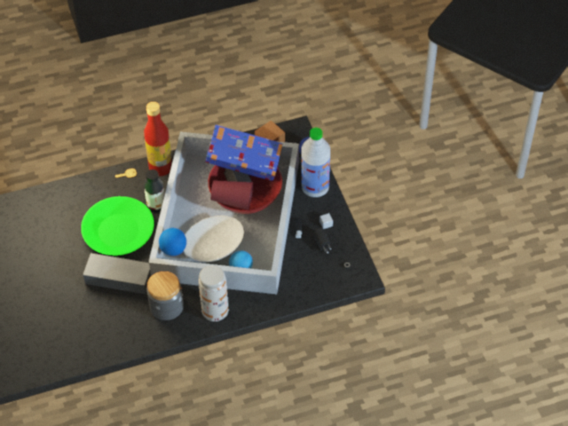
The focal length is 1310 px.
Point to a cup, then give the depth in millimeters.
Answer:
(232, 193), 3124 millimeters

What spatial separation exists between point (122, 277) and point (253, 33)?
1.935 m

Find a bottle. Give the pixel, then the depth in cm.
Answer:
(157, 141), 318.1 cm

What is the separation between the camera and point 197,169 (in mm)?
3297

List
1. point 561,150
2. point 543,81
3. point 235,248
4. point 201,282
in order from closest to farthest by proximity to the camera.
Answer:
point 201,282 → point 235,248 → point 543,81 → point 561,150

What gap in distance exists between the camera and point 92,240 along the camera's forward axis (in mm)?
3154

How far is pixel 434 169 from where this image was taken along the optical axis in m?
4.414

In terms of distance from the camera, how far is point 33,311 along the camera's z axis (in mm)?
3053

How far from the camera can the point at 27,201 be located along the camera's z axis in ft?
10.644

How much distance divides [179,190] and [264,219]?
23.2 centimetres

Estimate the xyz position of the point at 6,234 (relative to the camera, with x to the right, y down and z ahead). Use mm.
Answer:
(-676, 53, 3185)

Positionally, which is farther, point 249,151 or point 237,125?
point 237,125

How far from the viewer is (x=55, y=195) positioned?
3.255 meters

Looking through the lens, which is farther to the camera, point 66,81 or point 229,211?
point 66,81

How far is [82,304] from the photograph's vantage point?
3063 mm

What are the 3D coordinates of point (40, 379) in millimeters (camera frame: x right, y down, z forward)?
(-549, 375, 2946)

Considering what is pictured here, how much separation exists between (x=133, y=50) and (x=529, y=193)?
151.7cm

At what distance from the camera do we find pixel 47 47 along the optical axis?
4763 millimetres

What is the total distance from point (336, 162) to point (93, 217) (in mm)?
1407
